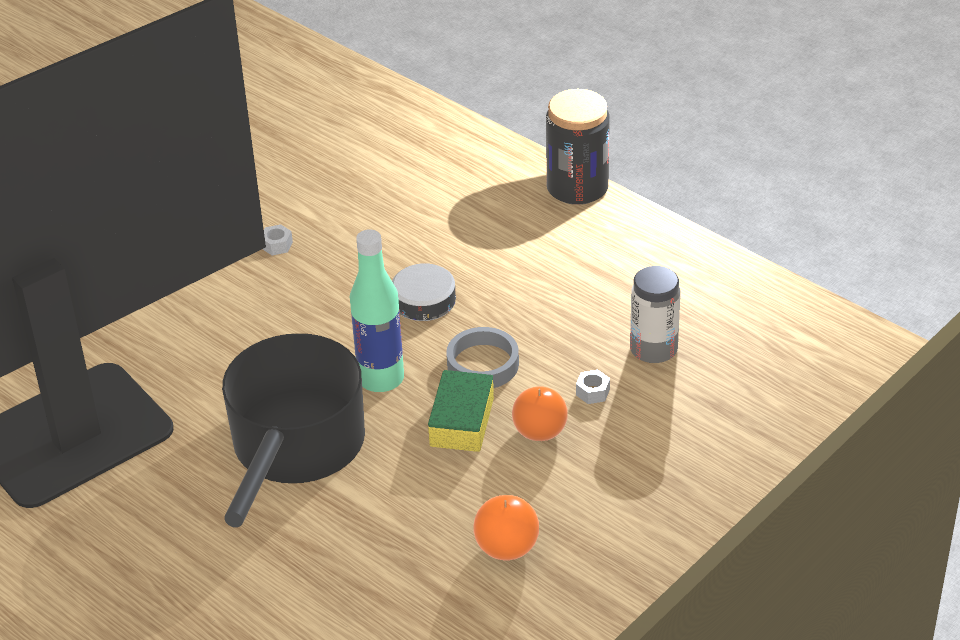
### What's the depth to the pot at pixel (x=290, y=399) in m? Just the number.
2.54

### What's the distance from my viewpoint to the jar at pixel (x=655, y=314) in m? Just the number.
2.51

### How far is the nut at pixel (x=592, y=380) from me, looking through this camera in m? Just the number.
2.54

